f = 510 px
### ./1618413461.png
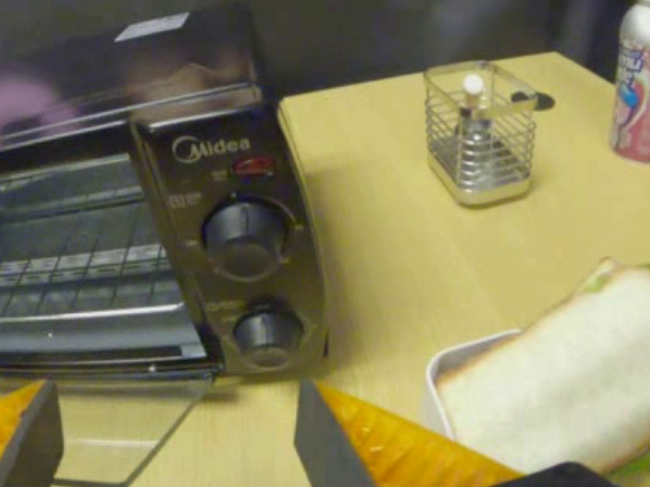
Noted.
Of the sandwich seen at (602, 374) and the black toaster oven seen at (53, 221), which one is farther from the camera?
The black toaster oven
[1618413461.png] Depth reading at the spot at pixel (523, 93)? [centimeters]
39.7 cm
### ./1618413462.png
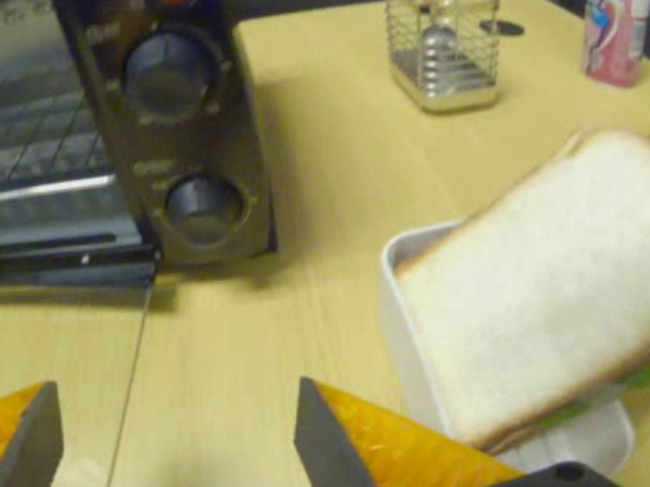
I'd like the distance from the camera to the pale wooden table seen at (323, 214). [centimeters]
33.4 cm
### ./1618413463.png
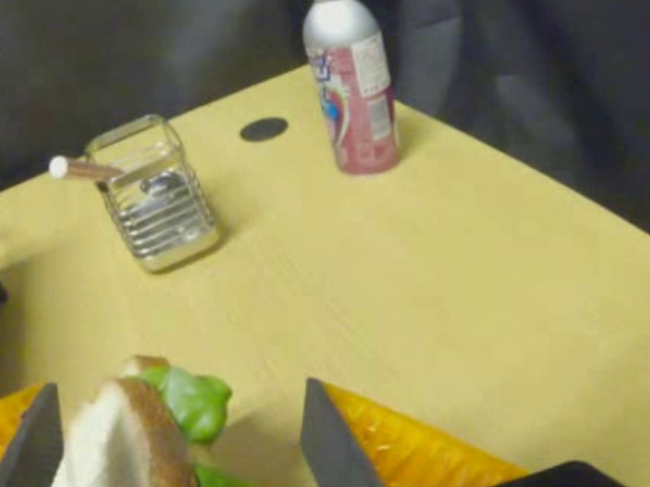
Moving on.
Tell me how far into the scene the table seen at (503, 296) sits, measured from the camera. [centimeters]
33.3 cm
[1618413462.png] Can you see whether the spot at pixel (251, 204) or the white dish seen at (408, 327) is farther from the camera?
The spot at pixel (251, 204)
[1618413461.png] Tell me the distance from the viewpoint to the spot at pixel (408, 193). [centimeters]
47.4 cm
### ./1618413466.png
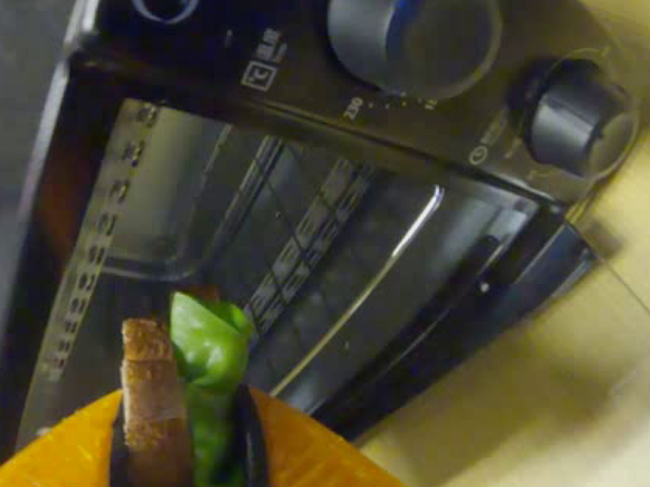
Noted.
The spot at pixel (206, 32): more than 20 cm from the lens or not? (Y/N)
N
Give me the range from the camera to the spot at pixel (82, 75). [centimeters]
9.6 cm
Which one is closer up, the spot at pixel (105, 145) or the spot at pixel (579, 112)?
The spot at pixel (105, 145)
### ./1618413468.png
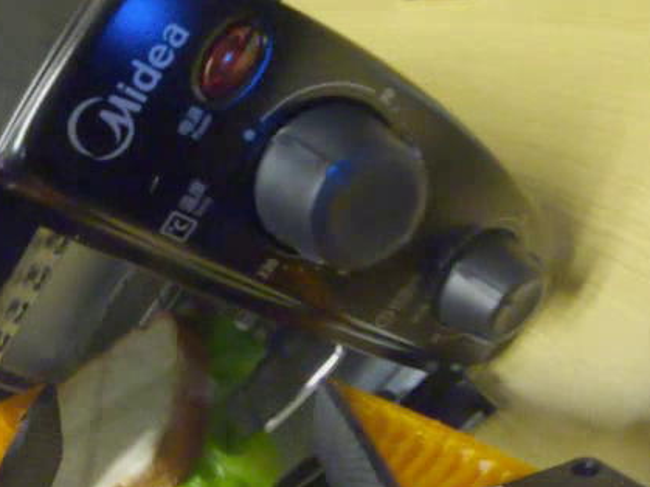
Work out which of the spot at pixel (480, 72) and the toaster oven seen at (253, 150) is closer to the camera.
The toaster oven seen at (253, 150)
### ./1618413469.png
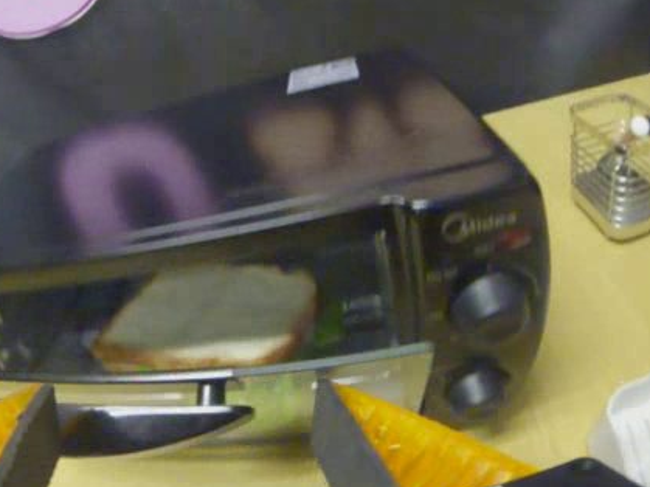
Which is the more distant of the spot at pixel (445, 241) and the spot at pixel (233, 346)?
The spot at pixel (233, 346)
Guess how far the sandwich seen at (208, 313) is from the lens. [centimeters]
29.1 cm
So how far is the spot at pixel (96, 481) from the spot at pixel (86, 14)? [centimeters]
70.9 cm
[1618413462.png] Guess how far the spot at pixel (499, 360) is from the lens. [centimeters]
18.8 cm
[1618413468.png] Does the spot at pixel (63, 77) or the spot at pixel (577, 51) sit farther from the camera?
The spot at pixel (577, 51)
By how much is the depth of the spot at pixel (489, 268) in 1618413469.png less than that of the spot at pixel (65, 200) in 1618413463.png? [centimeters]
32.2 cm
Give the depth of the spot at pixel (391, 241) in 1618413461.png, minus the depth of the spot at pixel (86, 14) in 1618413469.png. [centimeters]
-20.4 cm
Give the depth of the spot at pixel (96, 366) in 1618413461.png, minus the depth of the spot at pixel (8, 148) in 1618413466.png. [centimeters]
-33.5 cm
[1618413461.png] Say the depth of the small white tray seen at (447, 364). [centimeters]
28.4 cm
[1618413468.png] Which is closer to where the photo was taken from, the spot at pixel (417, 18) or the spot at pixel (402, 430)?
The spot at pixel (402, 430)
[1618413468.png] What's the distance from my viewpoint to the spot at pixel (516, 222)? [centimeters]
16.2 cm
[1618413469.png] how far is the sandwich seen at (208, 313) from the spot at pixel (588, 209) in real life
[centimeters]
37.2 cm
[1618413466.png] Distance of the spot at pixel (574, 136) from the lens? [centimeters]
14.9 cm
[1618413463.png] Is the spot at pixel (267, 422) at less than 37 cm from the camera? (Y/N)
Y
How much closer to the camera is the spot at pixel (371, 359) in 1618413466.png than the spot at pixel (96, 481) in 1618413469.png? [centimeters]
4.6 cm
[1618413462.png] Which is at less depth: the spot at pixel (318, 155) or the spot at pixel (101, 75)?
The spot at pixel (101, 75)
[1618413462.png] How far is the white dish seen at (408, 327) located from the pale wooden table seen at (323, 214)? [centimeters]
14.3 cm
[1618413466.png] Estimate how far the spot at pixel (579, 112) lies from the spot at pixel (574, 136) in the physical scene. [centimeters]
1.0 cm
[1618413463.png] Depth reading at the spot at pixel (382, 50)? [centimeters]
38.4 cm
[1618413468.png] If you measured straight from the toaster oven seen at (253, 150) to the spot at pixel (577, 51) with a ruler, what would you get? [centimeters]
23.1 cm
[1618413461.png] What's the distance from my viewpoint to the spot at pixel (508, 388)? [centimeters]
23.2 cm
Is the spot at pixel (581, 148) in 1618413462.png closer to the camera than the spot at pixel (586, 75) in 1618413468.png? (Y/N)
Y
